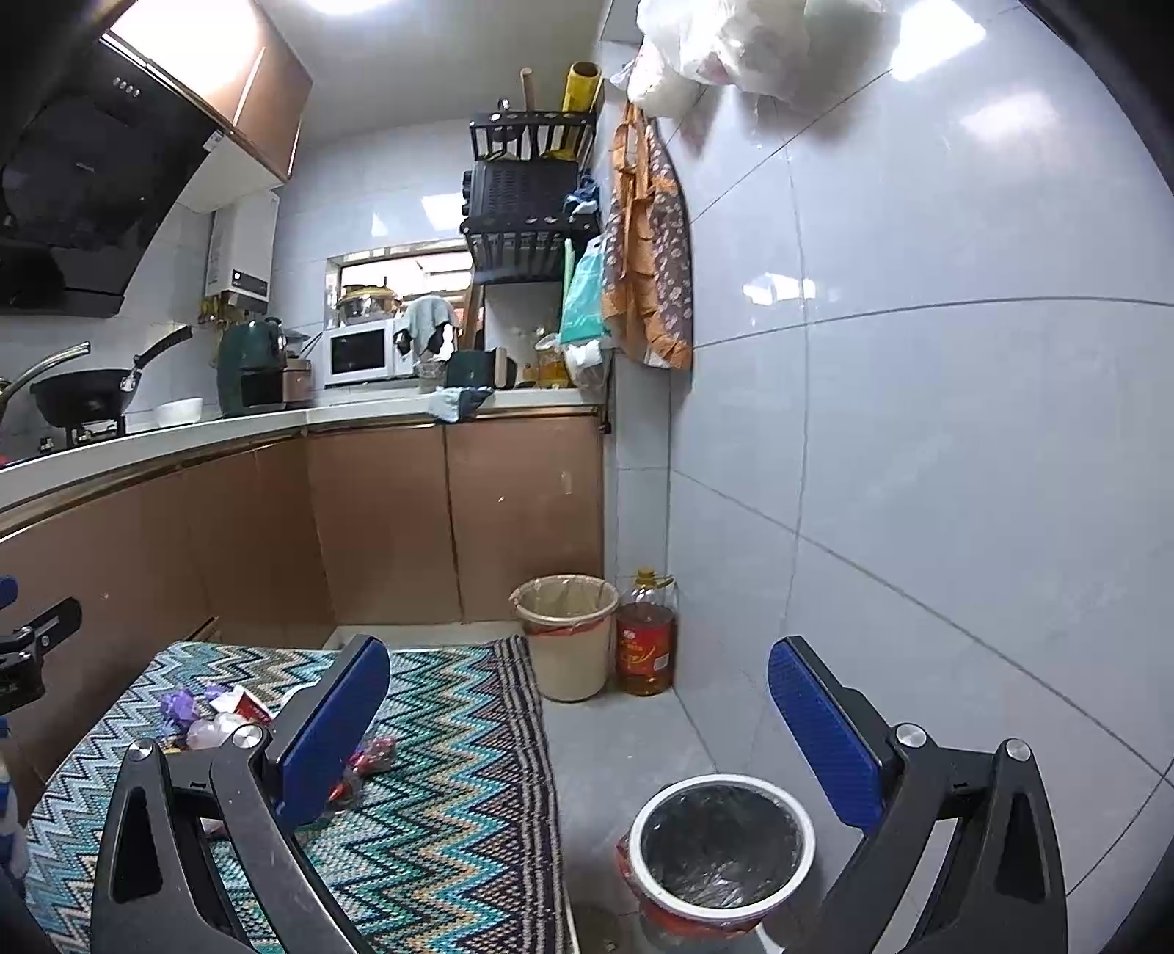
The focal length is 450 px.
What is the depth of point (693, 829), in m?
0.55
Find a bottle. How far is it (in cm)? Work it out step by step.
Position in the image: (646, 621)
Endpoints: (617, 631), (675, 631)
Span in the image = 675 - 617 = 58 px
Actual span ≈ 15.3 cm
Distance = focal length · actual span / span in the image = 450 · 15.3 / 58 = 118.7 cm
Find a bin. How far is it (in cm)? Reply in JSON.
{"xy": [560, 657], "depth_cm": 108.8}
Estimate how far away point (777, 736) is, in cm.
64.1
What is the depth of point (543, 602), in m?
1.25
